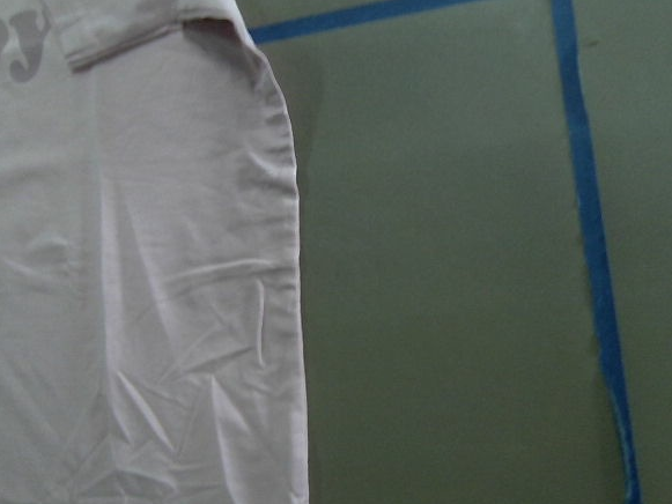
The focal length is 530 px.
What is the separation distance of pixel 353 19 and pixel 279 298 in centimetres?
15.1

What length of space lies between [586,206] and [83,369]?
27.5 centimetres

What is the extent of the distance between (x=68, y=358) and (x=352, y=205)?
7.09 inches

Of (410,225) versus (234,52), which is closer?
(410,225)

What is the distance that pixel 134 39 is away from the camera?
30.0cm

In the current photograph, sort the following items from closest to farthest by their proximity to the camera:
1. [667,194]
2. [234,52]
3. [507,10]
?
1. [667,194]
2. [507,10]
3. [234,52]

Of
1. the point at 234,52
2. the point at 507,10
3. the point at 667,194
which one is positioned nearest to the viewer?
the point at 667,194

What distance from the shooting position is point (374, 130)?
0.894 feet

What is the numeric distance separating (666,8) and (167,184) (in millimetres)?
263

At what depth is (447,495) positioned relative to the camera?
252 millimetres

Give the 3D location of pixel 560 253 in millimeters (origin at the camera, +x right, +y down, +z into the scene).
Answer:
(105, 1, 248)

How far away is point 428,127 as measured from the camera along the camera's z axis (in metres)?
0.266

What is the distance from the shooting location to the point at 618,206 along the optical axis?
244mm

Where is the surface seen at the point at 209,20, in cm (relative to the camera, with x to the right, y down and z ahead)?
(-6.8, -12.5, 29.2)

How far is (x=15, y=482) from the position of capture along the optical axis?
0.997 feet

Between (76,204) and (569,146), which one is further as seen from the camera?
(76,204)

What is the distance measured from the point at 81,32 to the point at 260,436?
0.803 ft

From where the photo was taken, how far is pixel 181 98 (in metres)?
0.297

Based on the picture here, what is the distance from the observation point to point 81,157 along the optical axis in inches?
11.98

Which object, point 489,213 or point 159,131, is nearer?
point 489,213

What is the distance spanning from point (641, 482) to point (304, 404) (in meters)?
0.158

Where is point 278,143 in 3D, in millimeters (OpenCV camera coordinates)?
(-30, -57, 284)

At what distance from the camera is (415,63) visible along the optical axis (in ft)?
0.885
